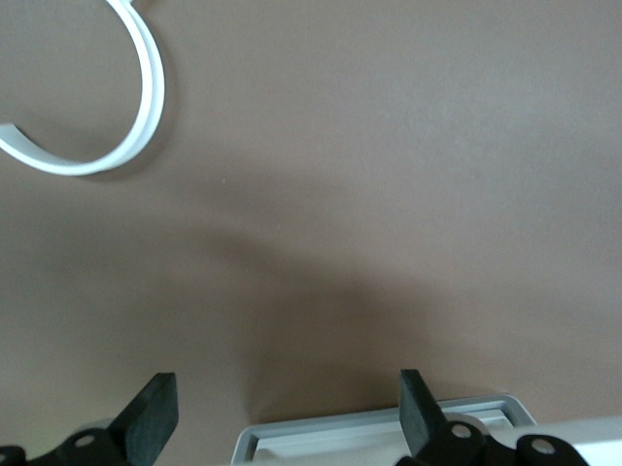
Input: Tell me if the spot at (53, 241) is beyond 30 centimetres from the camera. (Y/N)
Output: Y
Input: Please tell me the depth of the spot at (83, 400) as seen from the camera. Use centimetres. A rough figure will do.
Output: About 40 centimetres
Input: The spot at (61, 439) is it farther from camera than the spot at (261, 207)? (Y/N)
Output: Y
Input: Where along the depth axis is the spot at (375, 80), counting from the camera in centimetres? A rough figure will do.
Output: About 31 centimetres
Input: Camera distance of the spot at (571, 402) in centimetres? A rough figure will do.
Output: About 38 centimetres
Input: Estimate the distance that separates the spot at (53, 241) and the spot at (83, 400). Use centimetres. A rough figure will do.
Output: About 18 centimetres
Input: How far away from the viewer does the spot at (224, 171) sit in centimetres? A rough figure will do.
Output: About 33 centimetres
